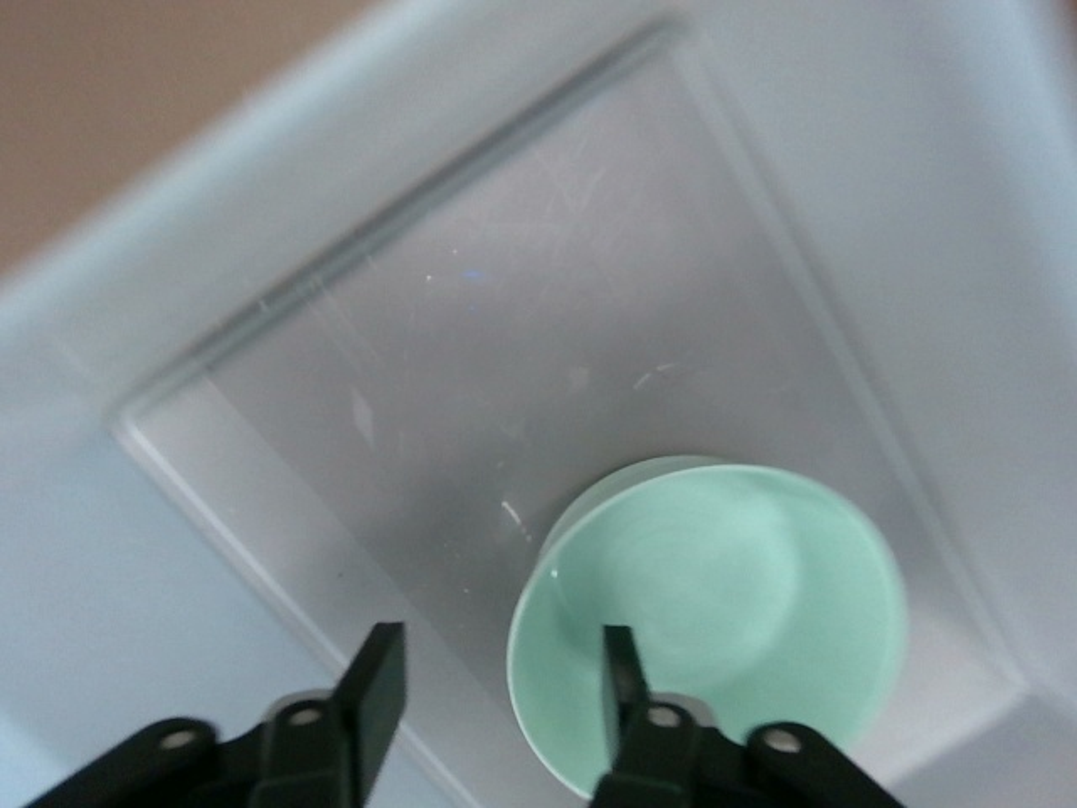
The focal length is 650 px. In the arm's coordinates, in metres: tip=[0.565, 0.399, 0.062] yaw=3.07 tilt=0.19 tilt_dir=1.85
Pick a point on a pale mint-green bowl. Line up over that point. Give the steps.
Pale mint-green bowl: at (753, 584)
Where the gripper would land: (500, 534)
Offset right in the image ≈ 0.091 m
Offset up in the image ≈ -0.023 m
Image right, in the arm's axes = (cos(yaw), sin(yaw)) = (cos(3.07), sin(3.07)) = (-0.997, 0.072)
Image up, in the arm's axes = (-sin(yaw), cos(yaw)) = (-0.072, -0.997)
Move = offset right * image right + offset up * image up = 0.091 * (-0.997, 0.072) + (-0.023) * (-0.072, -0.997) = (-0.089, 0.029) m
New position = tip + move = (0.565, 0.399) + (-0.089, 0.029) = (0.476, 0.428) m
Distance to move = sqrt((-0.089)^2 + 0.029^2) = 0.094 m
Lined up to begin with (within 0.02 m)? 0.094 >= 0.02, so no
